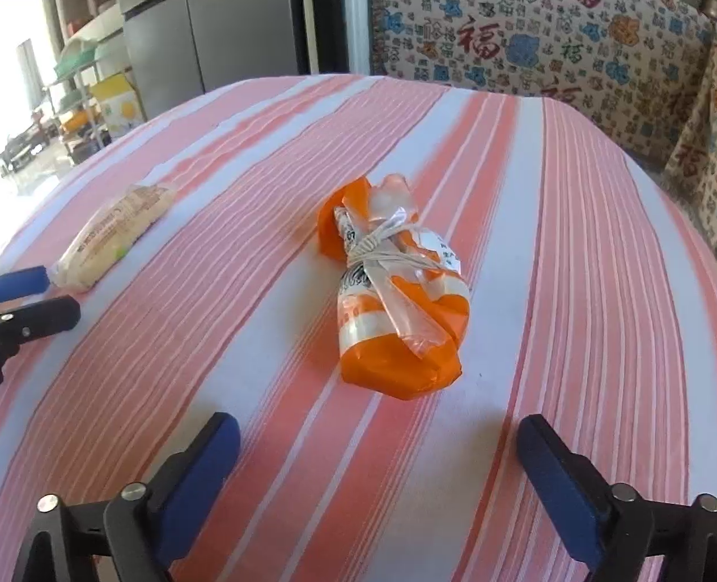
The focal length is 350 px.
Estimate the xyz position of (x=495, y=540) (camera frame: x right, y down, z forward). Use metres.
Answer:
(0.040, 0.072, 0.076)

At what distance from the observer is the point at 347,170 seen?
20.3cm

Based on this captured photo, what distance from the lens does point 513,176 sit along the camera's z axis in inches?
7.91

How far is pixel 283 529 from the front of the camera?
8.3cm

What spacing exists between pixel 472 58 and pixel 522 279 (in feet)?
2.97

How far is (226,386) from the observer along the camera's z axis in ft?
0.38

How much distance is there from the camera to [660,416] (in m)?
0.09

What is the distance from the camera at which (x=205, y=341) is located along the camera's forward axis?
0.13 meters

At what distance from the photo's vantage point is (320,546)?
79 mm

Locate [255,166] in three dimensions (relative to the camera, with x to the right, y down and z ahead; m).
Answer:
(-0.069, -0.084, 0.217)

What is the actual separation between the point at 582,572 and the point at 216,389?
139 mm

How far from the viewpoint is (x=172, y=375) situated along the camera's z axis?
11.7cm

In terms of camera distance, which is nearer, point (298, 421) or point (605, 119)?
point (298, 421)

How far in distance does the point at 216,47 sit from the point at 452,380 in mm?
1283

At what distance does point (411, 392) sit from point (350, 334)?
23mm

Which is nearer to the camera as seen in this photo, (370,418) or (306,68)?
(370,418)

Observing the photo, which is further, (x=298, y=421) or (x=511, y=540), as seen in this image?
(x=298, y=421)

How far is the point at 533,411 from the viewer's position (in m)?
0.10

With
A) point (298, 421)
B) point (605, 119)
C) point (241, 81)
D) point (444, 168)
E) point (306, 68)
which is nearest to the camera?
point (298, 421)

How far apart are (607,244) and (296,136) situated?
223 mm

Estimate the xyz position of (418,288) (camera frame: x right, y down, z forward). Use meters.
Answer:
(0.017, -0.001, 0.098)

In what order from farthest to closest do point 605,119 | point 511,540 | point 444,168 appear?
point 605,119, point 444,168, point 511,540

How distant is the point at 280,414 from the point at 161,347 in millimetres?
61
